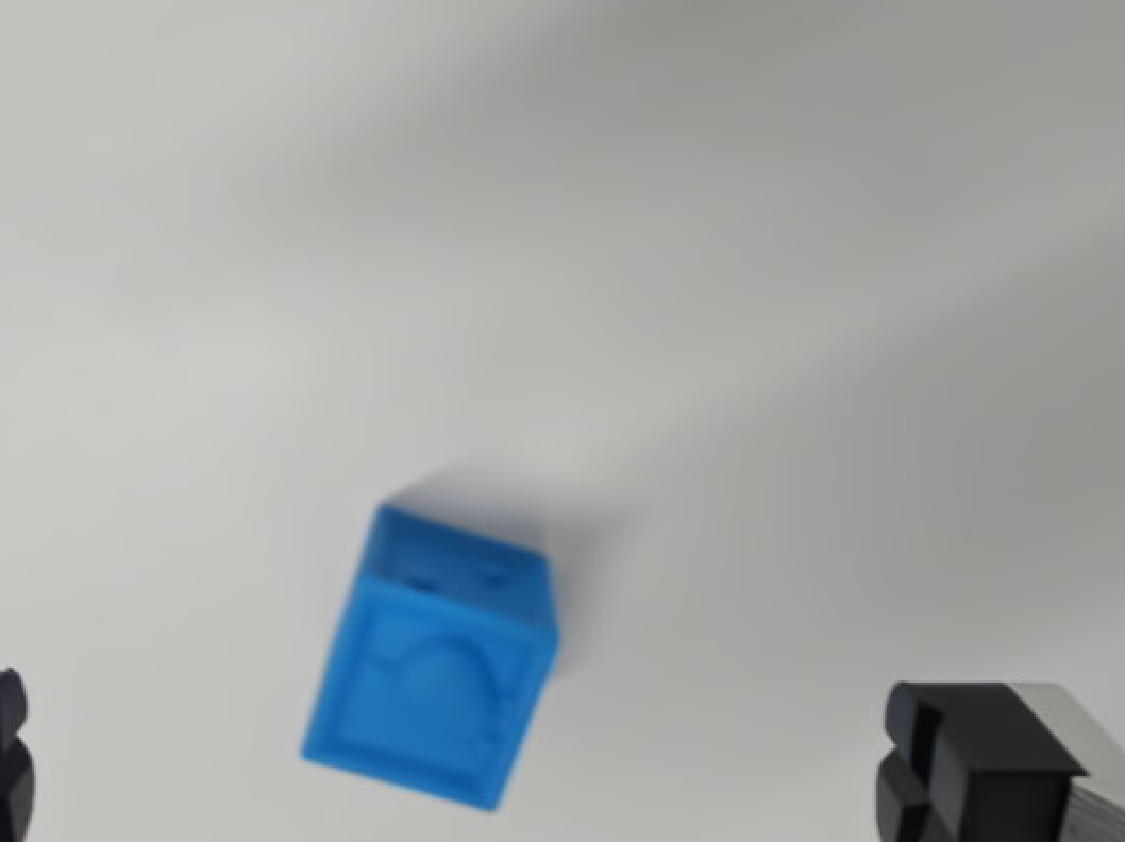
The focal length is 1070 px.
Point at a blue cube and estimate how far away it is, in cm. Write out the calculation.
Location: (445, 645)
Opposite edges: (403, 783), (478, 536)
Size in the image = sqrt((478 - 403)**2 + (783 - 536)**2) = 258 px
True size ~ 7.0 cm
Depth = focal length * true size / size in the image = 1070 * 7.0 / 258 = 29.0 cm
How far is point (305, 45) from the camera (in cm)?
27.8
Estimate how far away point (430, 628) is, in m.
0.265
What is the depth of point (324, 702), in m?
0.271
